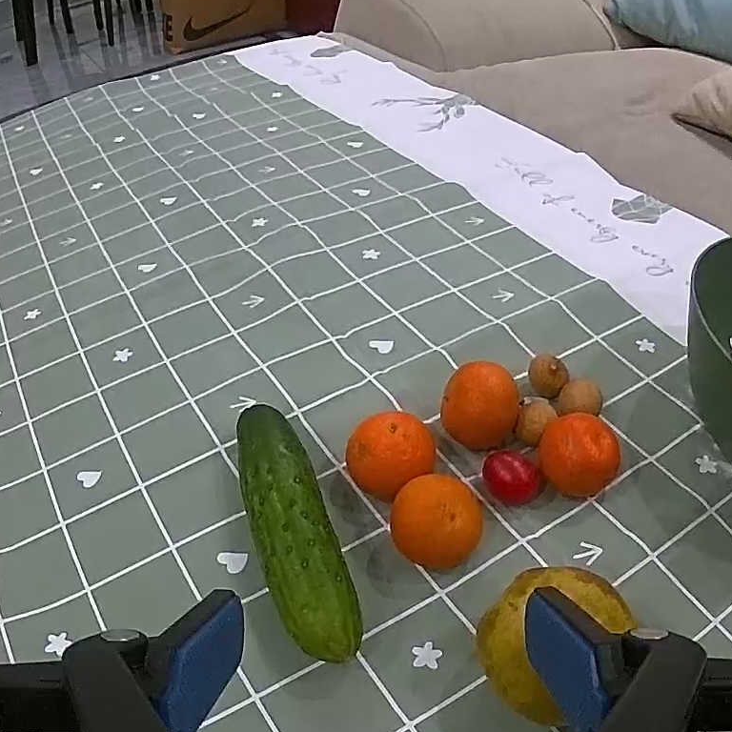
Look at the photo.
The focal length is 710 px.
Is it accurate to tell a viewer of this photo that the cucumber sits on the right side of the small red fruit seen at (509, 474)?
No
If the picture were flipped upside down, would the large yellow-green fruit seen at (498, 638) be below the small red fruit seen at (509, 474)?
No
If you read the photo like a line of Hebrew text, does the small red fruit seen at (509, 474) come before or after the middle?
Before
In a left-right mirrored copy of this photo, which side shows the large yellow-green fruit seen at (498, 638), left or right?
Left
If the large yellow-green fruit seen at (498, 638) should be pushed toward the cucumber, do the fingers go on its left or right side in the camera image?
Right
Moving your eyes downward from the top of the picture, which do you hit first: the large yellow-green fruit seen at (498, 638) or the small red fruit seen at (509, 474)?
The small red fruit
